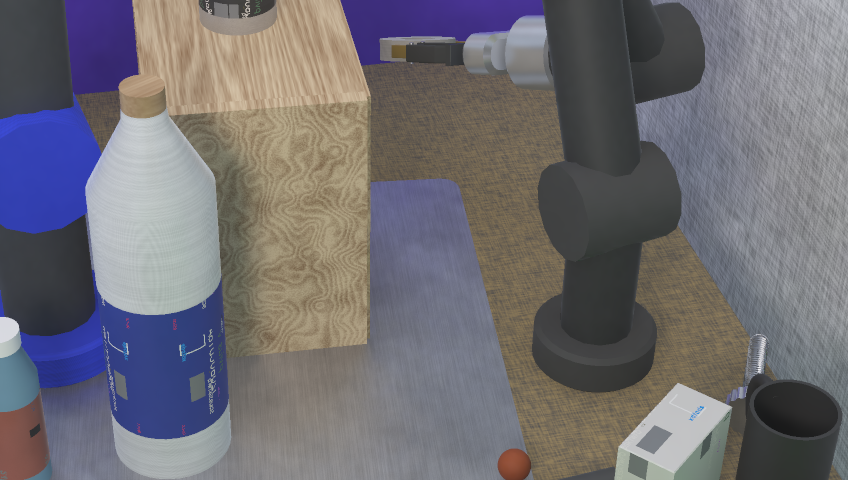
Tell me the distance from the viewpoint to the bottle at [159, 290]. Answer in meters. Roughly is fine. roughly 1.1 metres
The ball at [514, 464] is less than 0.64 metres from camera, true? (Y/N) N
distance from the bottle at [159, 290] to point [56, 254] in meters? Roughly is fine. roughly 0.2 metres
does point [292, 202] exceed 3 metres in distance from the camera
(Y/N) N
